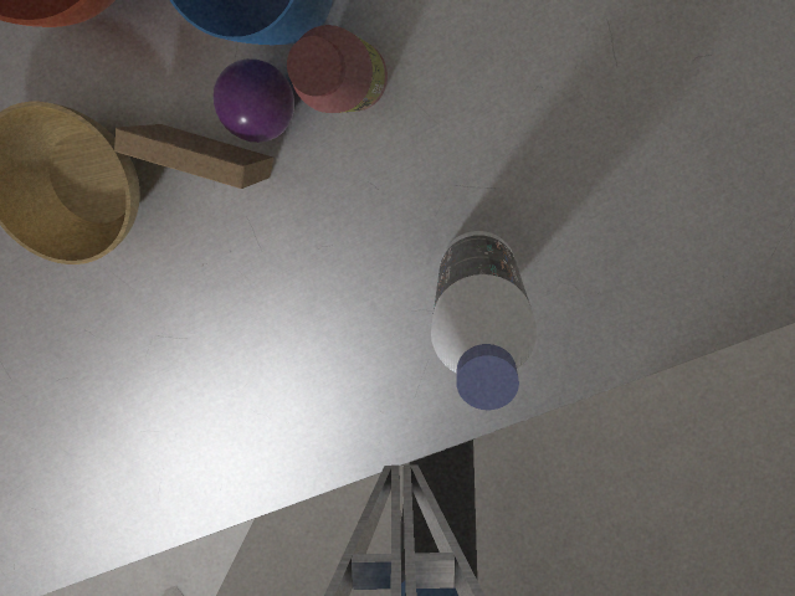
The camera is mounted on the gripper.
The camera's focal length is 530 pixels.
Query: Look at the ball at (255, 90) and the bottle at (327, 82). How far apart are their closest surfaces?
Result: ~0.018 m
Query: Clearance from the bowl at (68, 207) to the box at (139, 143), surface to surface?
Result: ~0.006 m
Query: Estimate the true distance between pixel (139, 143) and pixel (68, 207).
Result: ~0.134 m
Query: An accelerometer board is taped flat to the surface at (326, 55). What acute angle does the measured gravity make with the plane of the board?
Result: ~90°
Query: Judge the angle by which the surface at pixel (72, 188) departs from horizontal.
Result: ~0°
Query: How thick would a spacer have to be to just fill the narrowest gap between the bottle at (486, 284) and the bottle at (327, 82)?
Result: ~0.121 m
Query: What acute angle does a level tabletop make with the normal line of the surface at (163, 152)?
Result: ~90°
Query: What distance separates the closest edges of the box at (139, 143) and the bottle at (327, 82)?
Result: ~0.065 m
